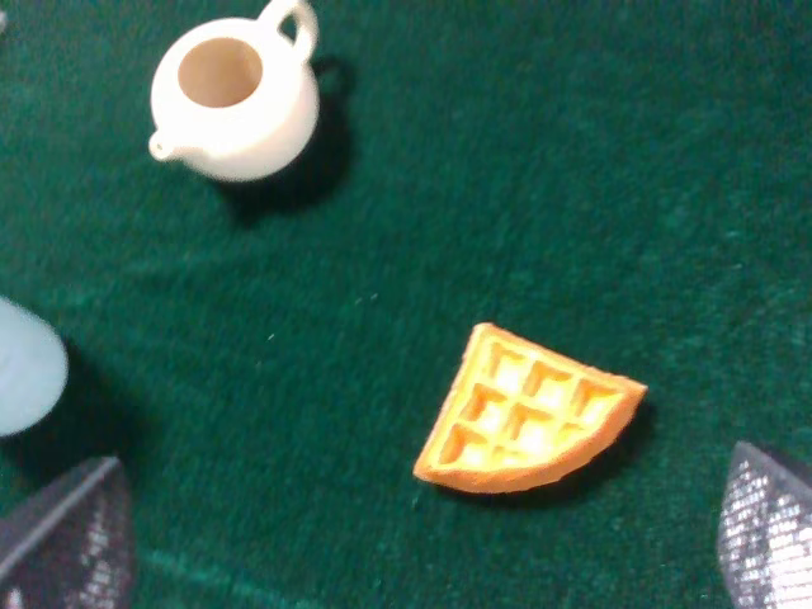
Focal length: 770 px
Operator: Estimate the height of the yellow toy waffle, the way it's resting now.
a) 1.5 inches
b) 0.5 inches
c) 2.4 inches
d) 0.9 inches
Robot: a)
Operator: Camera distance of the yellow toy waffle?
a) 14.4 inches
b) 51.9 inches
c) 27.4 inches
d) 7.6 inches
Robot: a)
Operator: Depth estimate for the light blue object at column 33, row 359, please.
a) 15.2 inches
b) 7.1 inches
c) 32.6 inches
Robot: a)
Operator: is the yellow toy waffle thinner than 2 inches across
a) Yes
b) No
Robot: b)
